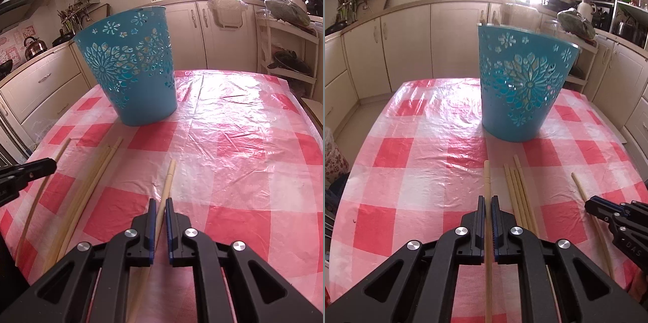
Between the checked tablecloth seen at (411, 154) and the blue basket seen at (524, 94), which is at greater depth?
It would be the checked tablecloth.
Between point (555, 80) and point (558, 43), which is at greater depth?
It would be point (555, 80).
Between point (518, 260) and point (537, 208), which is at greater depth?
It would be point (537, 208).
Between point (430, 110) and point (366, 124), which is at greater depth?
It would be point (366, 124).
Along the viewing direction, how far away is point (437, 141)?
It's 21.3 centimetres away.
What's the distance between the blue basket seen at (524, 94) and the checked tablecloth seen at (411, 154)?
Just about 16.4 centimetres.
